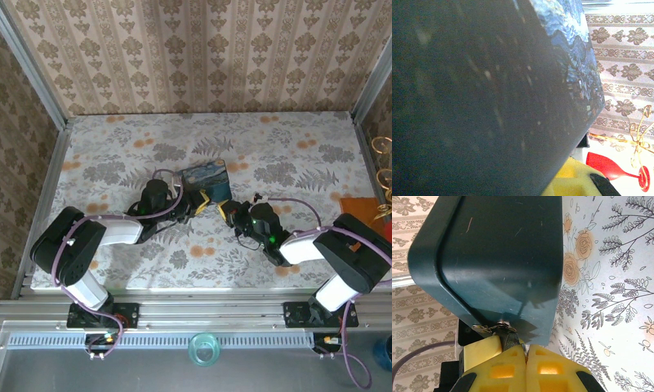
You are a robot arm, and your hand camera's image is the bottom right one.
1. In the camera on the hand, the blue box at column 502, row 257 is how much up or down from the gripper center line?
5.6 cm up
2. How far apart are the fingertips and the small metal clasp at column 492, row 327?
5.0 cm
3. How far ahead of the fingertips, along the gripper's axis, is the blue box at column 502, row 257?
0.5 cm
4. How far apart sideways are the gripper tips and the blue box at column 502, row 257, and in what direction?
1.1 cm to the left
